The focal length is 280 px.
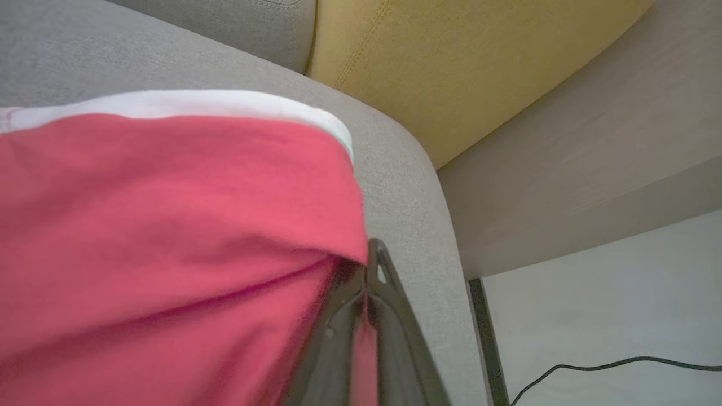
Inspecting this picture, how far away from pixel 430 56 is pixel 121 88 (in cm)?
30.8

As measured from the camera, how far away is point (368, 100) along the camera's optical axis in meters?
0.39

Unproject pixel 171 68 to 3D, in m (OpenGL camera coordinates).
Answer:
(-0.140, 0.117, -0.201)

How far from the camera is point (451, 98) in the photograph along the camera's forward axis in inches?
15.27

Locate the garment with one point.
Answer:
(170,225)

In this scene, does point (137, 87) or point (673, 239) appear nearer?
point (137, 87)

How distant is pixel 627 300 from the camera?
1.683 feet

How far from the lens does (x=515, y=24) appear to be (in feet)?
0.98

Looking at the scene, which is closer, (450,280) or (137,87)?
(137,87)

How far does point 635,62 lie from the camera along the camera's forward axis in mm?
336

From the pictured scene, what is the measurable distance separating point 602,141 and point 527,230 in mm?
155

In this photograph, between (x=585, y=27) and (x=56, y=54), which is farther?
(x=585, y=27)

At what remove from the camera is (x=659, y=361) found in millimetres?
458

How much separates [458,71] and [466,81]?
2.3 centimetres

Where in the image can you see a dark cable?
[597, 368]

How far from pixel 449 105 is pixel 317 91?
0.21 m

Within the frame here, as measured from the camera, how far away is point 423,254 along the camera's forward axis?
26.2cm

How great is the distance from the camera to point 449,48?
32.2 centimetres

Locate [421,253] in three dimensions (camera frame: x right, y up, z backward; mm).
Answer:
(56, -26, -259)
